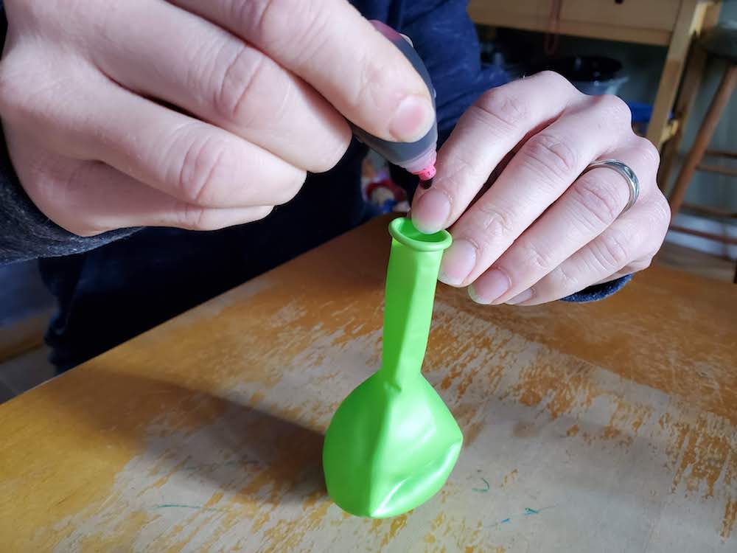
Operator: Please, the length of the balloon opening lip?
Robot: 0.020 meters
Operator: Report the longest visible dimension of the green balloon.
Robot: 0.094 meters
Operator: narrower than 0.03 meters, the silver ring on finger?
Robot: yes
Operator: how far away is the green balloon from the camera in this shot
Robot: 0.265 meters
